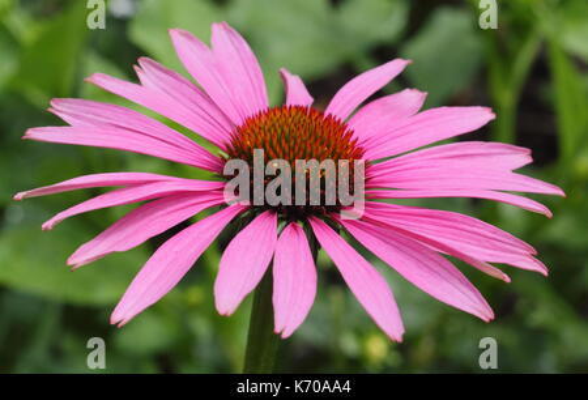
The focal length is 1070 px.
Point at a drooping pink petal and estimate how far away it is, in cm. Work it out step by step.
Location: (120, 143)
Opposite edges: (29, 130), (220, 164)
Size in pixels = sqrt((220 - 29)^2 + (164 - 130)^2) = 194 px
True size: about 3.9 cm
Depth = focal length * true size / size in pixels = 1070 * 3.9 / 194 = 21.5 cm
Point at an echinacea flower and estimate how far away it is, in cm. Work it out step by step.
Location: (290, 228)
Opposite edges: (28, 137), (549, 212)
Size in pixels = sqrt((549 - 28)^2 + (212 - 137)^2) = 526 px
True size: about 10.8 cm
Depth = focal length * true size / size in pixels = 1070 * 10.8 / 526 = 22.0 cm
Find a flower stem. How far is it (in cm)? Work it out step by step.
Location: (261, 331)
Opposite edges: (259, 373), (268, 268)
Size in pixels = sqrt((268 - 259)^2 + (373 - 268)^2) = 105 px
True size: about 2.1 cm
Depth = focal length * true size / size in pixels = 1070 * 2.1 / 105 = 21.4 cm
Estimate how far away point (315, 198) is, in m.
0.223
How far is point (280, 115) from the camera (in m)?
0.244
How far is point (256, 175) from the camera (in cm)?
22.8
